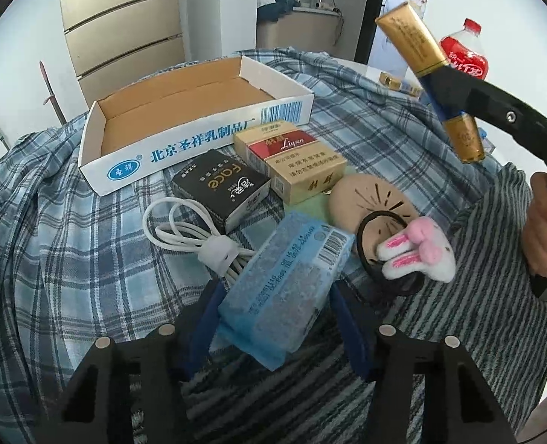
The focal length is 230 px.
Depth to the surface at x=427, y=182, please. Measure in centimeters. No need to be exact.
21
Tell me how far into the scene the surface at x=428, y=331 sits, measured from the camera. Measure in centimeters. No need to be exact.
10
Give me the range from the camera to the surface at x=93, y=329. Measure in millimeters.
110
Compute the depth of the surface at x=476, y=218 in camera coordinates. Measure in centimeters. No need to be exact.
14
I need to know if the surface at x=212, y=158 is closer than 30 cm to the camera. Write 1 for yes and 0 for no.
1
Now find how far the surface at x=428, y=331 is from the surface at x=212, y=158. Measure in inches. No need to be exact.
8
